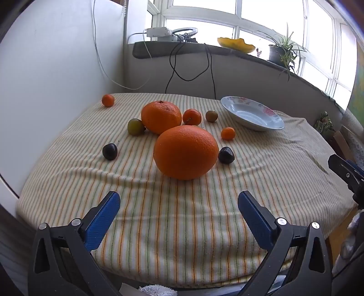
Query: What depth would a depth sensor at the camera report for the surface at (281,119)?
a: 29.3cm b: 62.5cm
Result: a: 29.3cm
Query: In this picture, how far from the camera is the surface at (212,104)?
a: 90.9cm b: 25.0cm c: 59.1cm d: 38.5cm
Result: d: 38.5cm
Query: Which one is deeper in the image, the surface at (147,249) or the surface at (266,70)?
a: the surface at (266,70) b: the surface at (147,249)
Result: a: the surface at (266,70)
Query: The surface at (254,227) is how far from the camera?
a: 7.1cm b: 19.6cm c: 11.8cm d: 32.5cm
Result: a: 7.1cm
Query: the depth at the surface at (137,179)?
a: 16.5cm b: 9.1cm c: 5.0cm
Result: a: 16.5cm
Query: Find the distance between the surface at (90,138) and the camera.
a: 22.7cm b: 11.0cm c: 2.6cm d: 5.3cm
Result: a: 22.7cm
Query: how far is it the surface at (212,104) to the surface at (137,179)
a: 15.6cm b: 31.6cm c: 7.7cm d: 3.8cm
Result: b: 31.6cm
